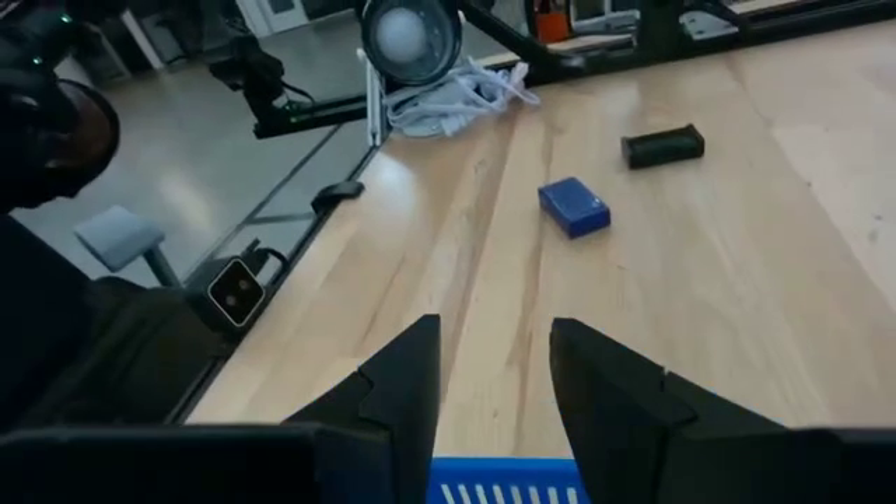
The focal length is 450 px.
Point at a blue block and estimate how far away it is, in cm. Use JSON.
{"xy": [577, 209], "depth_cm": 34.9}
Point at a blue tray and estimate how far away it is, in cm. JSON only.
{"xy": [468, 480], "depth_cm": 16.8}
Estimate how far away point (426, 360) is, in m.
0.080
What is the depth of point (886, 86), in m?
0.393
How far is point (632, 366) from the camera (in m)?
0.076
